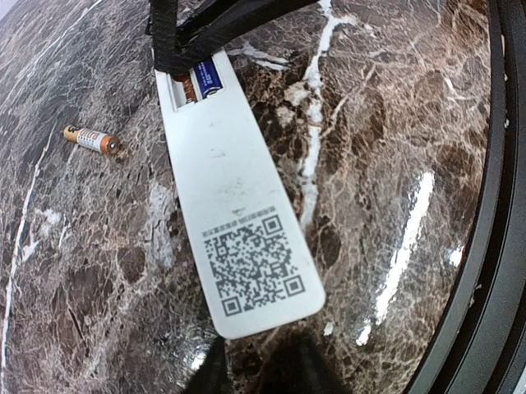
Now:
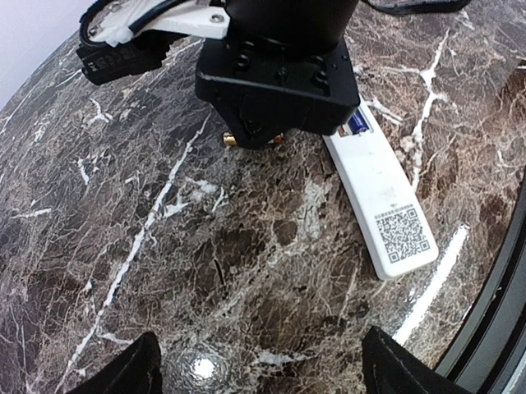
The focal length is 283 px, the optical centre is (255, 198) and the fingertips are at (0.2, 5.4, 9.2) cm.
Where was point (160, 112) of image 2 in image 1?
[17, 134]
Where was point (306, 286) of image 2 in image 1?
[169, 336]
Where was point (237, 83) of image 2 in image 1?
out of view
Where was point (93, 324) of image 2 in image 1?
[2, 387]
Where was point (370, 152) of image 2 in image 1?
[212, 123]
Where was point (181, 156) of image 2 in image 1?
[31, 183]
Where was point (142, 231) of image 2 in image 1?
[10, 280]
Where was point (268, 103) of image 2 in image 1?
out of view
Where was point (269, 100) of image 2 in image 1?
out of view
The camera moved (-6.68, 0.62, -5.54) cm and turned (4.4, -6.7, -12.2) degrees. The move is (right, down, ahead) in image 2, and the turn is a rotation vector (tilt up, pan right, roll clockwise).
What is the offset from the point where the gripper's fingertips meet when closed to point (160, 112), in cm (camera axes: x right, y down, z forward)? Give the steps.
Same point in image 1: (17, 134)
Lens distortion: too large to triangulate
Depth by eye ≈ 24.5 cm
Right of the camera ≈ -8.9 cm
Down from the camera ≈ -8.0 cm
From the fingertips = (right, down, depth) - fingertips = (-8.9, -8.0, 24.5) - (0.2, 5.4, 9.2) = (-9.1, -13.4, 15.3) cm
Would closing now pinch that exact spot? no
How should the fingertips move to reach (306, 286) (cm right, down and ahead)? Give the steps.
Same point in image 1: (169, 336)
Lens distortion: too large to triangulate
Depth by eye ≈ 16.0 cm
Right of the camera ≈ 3.0 cm
Down from the camera ≈ 5.2 cm
From the fingertips = (right, down, depth) - fingertips = (3.0, 5.2, 16.0) - (0.2, 5.4, 9.2) = (2.8, -0.2, 6.8) cm
Would closing now pinch that exact spot? no
